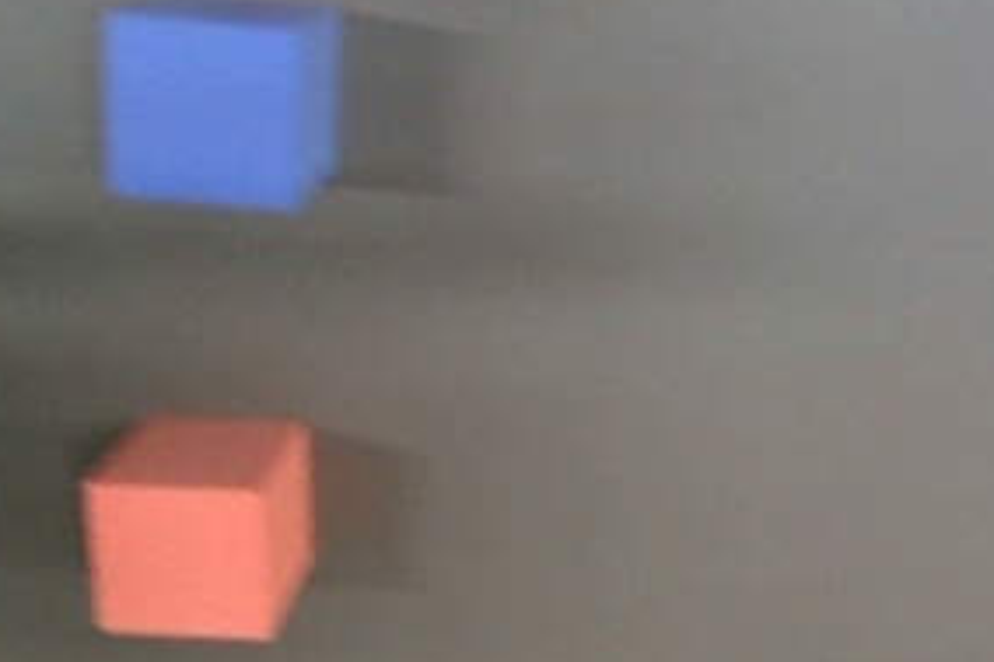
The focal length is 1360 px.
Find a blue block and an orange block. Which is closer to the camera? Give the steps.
Blue block: at (215, 82), depth ≈ 43.2 cm
Orange block: at (201, 502), depth ≈ 47.7 cm
Depths: 43.2 < 47.7
Closer to the camera: blue block
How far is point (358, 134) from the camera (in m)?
0.50
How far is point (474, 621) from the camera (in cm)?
55.8
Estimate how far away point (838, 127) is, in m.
0.50
